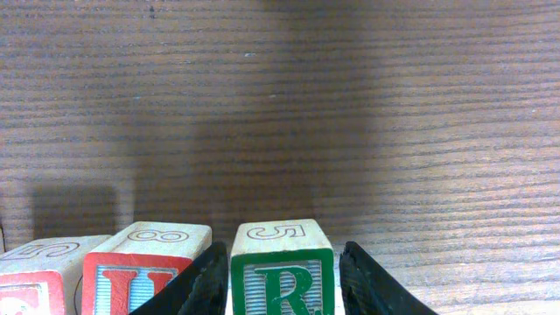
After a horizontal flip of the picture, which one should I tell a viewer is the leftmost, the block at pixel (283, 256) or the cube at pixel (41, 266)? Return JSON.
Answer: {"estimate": "the block"}
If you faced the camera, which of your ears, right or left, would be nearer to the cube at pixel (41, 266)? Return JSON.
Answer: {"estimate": "right"}
